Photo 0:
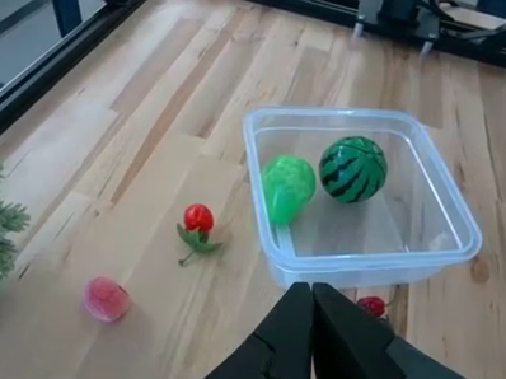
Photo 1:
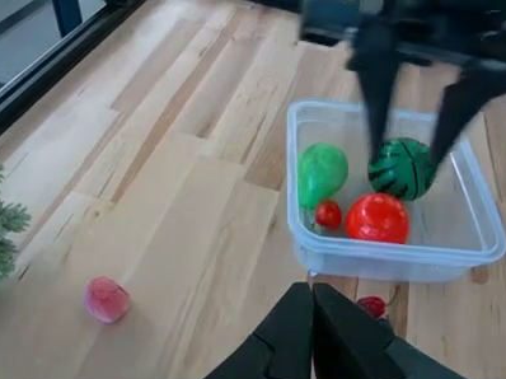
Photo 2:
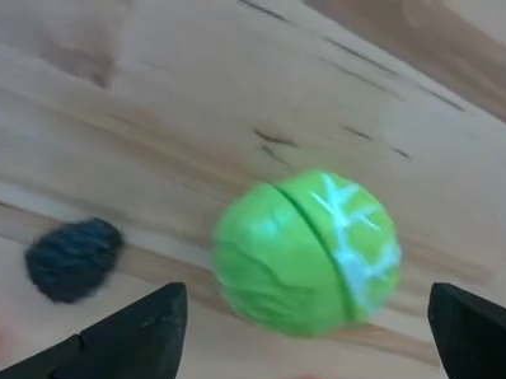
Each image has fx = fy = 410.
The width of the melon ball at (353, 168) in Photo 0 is 6.0 cm.
